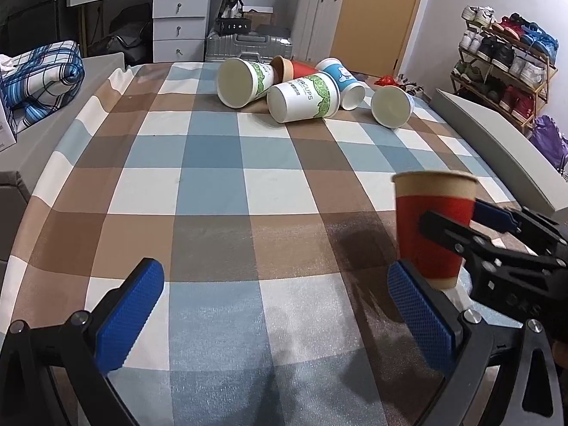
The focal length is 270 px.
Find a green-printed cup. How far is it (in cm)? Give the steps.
Pixel: (314, 95)
Opposite edges: (297, 78), (309, 118)
Apparent size = sqrt((309 - 297)**2 + (118 - 78)**2) = 42 px
Physical size ~ 5.5 cm
Distance from the camera = focal length * physical size / apparent size = 270 * 5.5 / 42 = 35.4 cm
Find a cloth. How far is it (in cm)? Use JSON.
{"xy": [274, 330], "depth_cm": 15.2}
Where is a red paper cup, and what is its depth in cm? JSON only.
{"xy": [448, 194], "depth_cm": 15.1}
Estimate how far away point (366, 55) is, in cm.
203.0
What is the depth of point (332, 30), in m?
1.445
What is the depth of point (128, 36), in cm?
134.3
